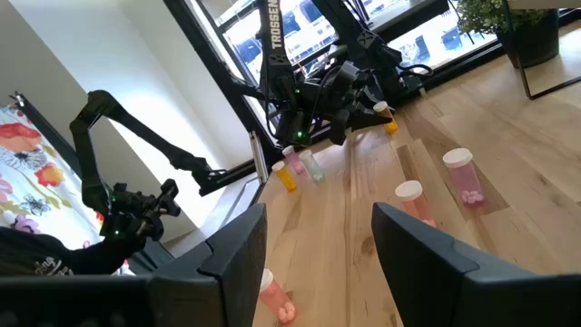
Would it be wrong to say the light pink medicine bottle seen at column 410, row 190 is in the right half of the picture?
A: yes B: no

B

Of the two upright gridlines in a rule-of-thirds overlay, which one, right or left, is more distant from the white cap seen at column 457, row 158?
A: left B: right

A

